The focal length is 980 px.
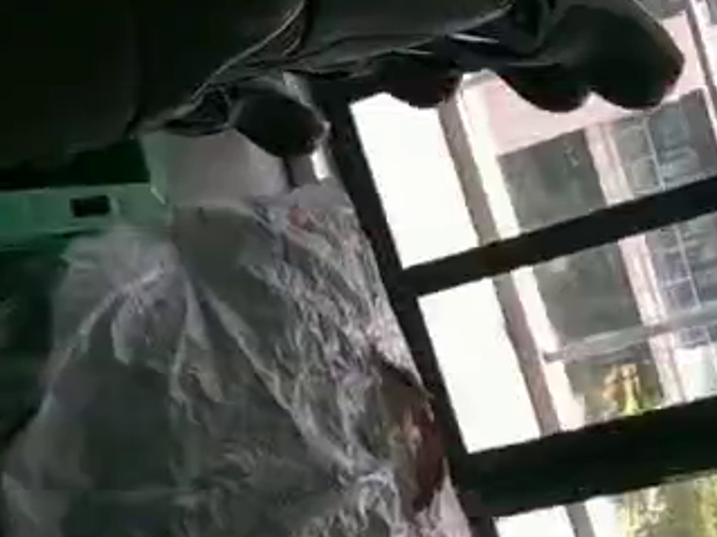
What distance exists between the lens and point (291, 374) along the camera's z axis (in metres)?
0.510

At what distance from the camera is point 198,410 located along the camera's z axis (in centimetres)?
45.2

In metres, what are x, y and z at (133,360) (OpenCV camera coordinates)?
(-0.100, 0.042, 0.443)

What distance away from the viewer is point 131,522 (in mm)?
411

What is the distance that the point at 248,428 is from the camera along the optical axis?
467mm

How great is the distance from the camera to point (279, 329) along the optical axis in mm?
519

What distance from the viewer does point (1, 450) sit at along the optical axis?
385 mm

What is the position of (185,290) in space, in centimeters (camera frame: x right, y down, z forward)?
(-8.4, 1.2, 48.7)

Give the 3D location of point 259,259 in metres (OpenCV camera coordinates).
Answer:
(-0.052, -0.004, 0.531)

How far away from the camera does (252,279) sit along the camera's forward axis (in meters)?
0.521

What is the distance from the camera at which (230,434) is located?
457 mm

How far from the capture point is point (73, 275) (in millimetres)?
424
